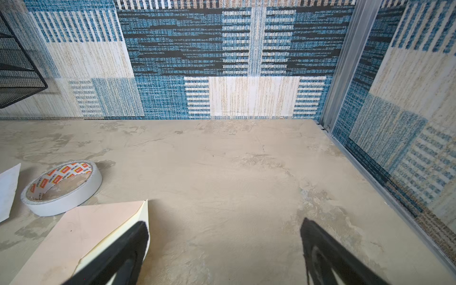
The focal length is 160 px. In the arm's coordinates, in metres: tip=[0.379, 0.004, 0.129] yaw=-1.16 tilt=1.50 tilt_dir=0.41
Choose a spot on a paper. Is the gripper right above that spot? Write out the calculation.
Paper: at (78, 239)
Where the gripper would land: below the picture
Error right in the picture ≈ -0.188 m
Error up in the picture ≈ 0.062 m
Picture right, in the arm's axes = (cos(yaw), sin(yaw)) = (cos(-1.16), sin(-1.16)) = (0.399, -0.917)
Picture up, in the arm's axes = (-sin(yaw), cos(yaw)) = (0.917, 0.399)
Move = error right × picture right + error up × picture up = -0.188 × (0.399, -0.917) + 0.062 × (0.917, 0.399) = (-0.018, 0.197) m
Goal = tip + move = (0.379, 0.004) + (-0.018, 0.197) = (0.361, 0.201) m
Distance to move = √((-0.018)² + 0.197²) = 0.198 m
Lined up (within 0.02 m)? 0.198 ≥ 0.02, so no
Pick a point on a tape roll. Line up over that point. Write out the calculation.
Tape roll: at (70, 178)
Where the gripper would land: below the picture
Error right in the picture ≈ -0.277 m
Error up in the picture ≈ 0.162 m
Picture right, in the arm's axes = (cos(yaw), sin(yaw)) = (cos(-1.16), sin(-1.16)) = (0.399, -0.917)
Picture up, in the arm's axes = (-sin(yaw), cos(yaw)) = (0.917, 0.399)
Move = error right × picture right + error up × picture up = -0.277 × (0.399, -0.917) + 0.162 × (0.917, 0.399) = (0.038, 0.319) m
Goal = tip + move = (0.379, 0.004) + (0.038, 0.319) = (0.417, 0.323) m
Distance to move = √(0.038² + 0.319²) = 0.321 m
Lined up to begin with (within 0.02 m)? 0.321 ≥ 0.02, so no
